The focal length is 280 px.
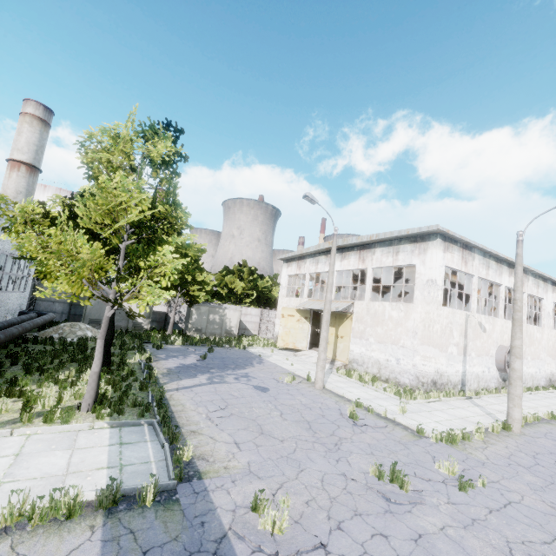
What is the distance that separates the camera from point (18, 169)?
58.9m

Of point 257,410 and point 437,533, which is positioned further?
point 257,410

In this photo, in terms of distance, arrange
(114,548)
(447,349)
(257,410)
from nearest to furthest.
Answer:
(114,548), (257,410), (447,349)

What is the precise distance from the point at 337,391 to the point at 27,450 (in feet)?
39.7

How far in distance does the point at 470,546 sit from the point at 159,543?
5.56m

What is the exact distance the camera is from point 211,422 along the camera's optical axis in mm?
9000

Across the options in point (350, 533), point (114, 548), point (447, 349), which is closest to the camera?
point (114, 548)

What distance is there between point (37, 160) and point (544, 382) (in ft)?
302

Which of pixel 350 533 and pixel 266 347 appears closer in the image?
pixel 350 533

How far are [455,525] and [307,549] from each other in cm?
339

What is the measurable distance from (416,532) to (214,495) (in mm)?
4002

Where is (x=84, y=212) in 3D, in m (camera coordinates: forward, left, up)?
(7.87, 5.47, 1.86)

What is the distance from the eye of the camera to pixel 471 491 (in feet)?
23.0

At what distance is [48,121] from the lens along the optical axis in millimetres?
62812

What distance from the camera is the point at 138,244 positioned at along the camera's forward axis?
10.7 meters

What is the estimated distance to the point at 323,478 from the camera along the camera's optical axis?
673 centimetres

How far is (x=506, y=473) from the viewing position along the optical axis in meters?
8.16

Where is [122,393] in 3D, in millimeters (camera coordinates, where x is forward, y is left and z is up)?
(9469, 5311, -3950)

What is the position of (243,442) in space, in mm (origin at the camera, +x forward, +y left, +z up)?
(7965, 983, -4717)

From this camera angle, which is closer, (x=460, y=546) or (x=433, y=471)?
(x=460, y=546)

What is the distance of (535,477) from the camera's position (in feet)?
26.8

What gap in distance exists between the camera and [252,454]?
7.37 metres

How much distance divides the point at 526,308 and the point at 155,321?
34.8m
